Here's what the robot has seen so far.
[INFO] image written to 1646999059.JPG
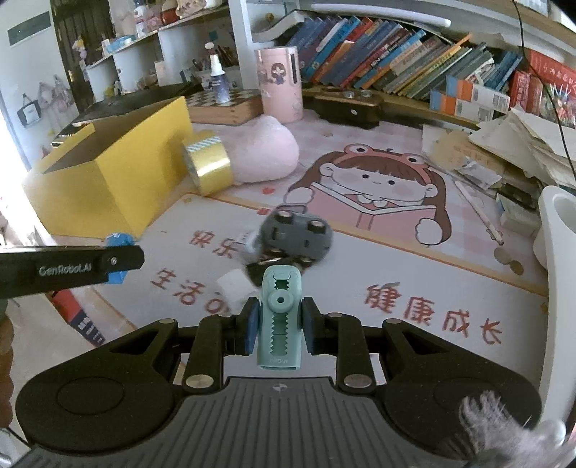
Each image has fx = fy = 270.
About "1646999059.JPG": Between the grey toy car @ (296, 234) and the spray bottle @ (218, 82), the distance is 47.0cm.
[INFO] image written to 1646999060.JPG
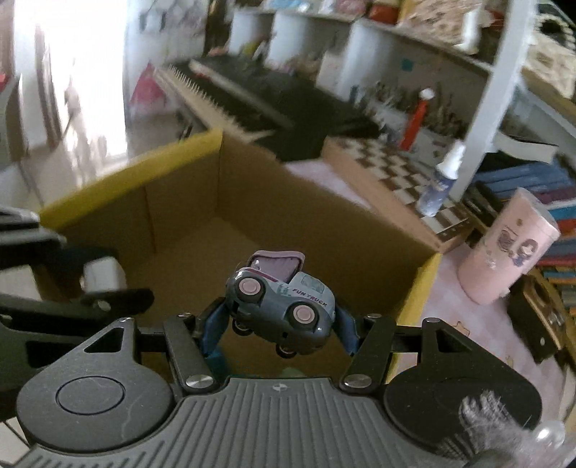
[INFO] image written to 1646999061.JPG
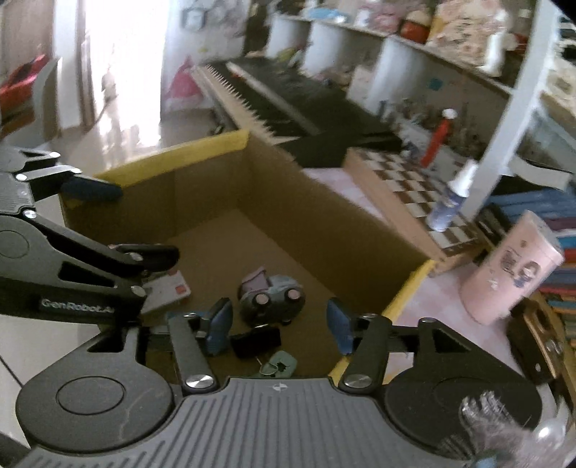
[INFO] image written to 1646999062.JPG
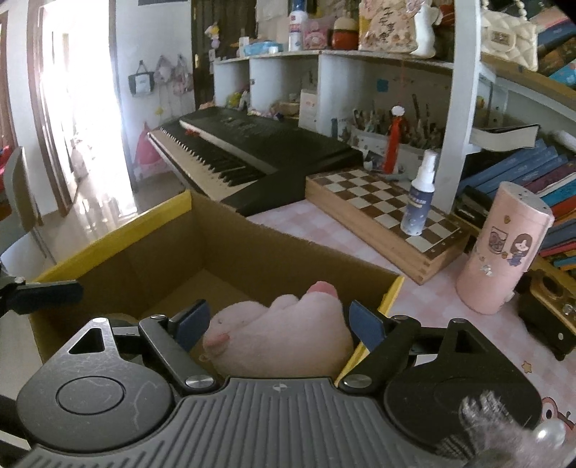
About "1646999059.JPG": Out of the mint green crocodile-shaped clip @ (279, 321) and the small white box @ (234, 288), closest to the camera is the mint green crocodile-shaped clip.
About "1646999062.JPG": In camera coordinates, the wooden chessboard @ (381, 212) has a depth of 40.4cm.
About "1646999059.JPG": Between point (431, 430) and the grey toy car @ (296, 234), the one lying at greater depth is the grey toy car @ (296, 234).
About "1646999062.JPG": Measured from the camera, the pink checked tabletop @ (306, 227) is 45.4cm away.
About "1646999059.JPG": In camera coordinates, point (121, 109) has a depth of 81.3cm.
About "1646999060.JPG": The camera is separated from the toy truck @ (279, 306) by 11.9cm.
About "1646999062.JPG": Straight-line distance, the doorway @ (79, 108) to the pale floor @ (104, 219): 128.8cm.
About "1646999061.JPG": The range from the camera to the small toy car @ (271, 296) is 23.9cm.
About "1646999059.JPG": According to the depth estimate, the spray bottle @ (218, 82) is 52.2cm from the camera.
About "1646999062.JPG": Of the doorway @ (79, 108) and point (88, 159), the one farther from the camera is point (88, 159).
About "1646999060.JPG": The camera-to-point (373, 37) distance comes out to 56.2cm.
